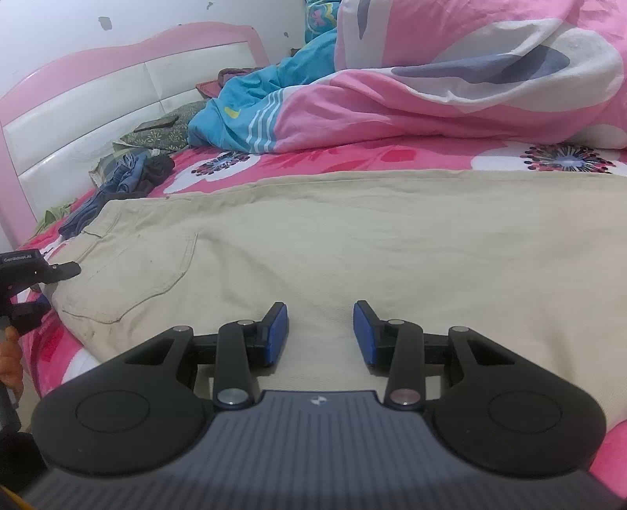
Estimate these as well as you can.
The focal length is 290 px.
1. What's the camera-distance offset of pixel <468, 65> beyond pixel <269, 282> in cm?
Close to 9.1 cm.
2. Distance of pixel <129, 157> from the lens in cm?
I'd estimate 57.4 cm.
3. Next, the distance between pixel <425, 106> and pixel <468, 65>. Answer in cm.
About 8.8 cm.
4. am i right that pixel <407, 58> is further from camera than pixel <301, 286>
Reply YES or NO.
YES
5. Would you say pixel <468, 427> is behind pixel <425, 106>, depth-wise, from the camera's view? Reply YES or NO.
NO
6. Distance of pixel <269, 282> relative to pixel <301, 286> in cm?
It's about 2.4 cm.
